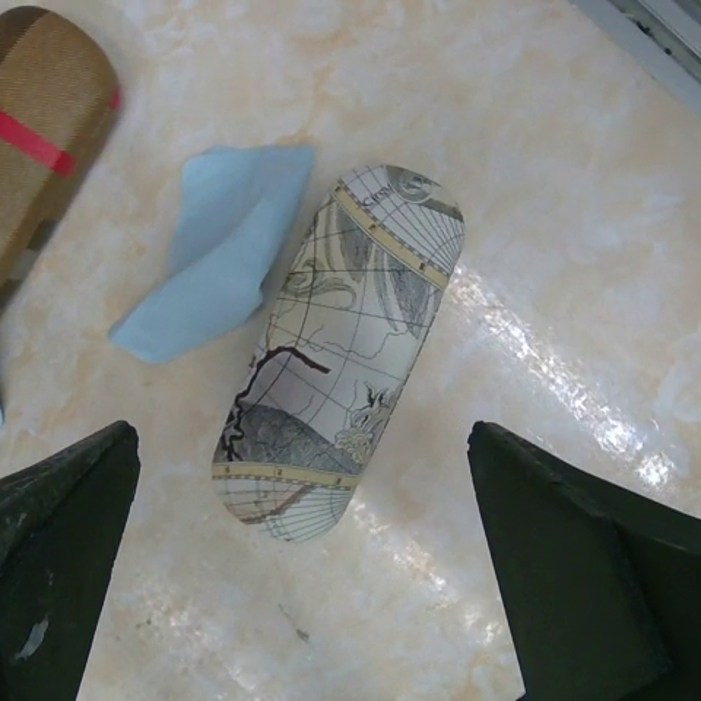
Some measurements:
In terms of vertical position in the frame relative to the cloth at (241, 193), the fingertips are further down.
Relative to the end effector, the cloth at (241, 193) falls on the left.
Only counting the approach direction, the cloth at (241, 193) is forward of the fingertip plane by 13.3 centimeters.
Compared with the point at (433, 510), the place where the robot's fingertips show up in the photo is higher.
